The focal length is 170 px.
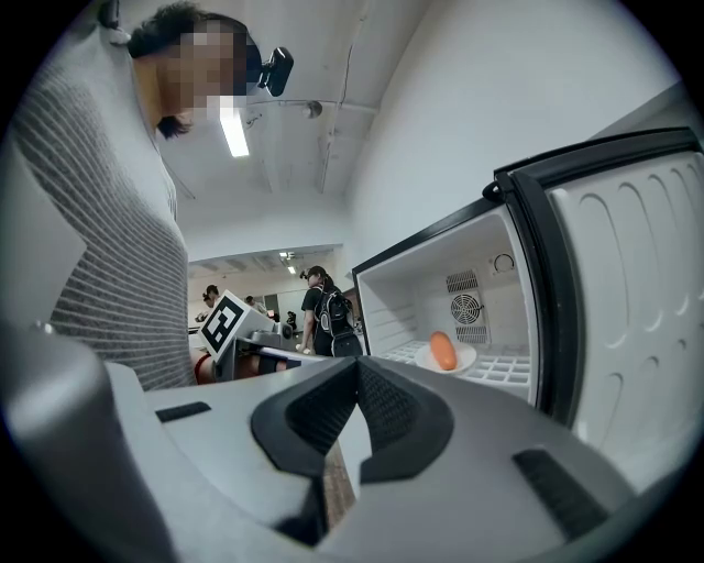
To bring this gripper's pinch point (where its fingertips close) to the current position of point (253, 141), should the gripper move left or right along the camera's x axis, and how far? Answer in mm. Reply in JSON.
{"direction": "left", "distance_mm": 1279}

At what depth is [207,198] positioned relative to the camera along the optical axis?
2.289m

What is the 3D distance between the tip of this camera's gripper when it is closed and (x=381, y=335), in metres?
0.384

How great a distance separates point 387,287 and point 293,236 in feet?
8.340

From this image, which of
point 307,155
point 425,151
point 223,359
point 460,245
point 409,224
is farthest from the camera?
point 307,155

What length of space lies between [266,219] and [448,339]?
3.038 metres

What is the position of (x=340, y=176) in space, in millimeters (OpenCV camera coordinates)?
(-226, -1687, 2534)

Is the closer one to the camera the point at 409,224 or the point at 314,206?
the point at 409,224

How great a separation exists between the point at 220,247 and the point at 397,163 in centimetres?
287.5

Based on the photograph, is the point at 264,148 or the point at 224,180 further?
the point at 224,180

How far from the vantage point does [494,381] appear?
181 millimetres

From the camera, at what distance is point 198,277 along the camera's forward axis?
3889mm

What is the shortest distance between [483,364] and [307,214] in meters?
3.020

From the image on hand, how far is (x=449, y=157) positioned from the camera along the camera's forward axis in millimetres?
844

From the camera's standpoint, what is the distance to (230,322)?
15.9cm

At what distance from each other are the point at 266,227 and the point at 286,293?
94.29 inches

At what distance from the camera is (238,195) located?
2.456 meters

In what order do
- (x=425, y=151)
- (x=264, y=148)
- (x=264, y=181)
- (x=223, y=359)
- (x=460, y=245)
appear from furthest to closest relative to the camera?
(x=264, y=181)
(x=264, y=148)
(x=425, y=151)
(x=460, y=245)
(x=223, y=359)

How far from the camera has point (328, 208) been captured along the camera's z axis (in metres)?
2.886

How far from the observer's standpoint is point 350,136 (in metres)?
1.779

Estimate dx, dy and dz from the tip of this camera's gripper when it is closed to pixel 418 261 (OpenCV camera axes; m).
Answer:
(0.154, -0.089, 0.255)

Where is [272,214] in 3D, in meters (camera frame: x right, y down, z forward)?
(-1.411, -1.073, 2.606)

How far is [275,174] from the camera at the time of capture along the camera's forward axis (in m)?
2.275

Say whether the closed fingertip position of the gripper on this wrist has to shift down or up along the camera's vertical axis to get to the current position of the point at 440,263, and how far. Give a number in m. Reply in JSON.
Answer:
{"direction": "up", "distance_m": 0.091}

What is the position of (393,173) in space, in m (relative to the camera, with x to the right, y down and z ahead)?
(0.389, -1.029, 1.468)

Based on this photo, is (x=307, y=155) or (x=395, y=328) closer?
(x=395, y=328)

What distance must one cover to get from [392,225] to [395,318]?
1363mm
